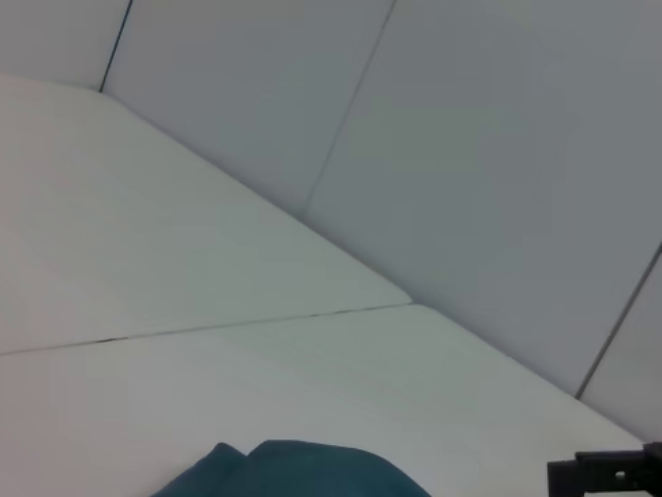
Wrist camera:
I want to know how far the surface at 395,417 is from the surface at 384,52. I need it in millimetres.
About 499 mm, straight-line.
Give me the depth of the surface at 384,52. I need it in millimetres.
That's 971 mm.
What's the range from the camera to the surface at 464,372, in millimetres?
About 782 mm.
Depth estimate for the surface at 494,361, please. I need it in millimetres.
852 mm, roughly.
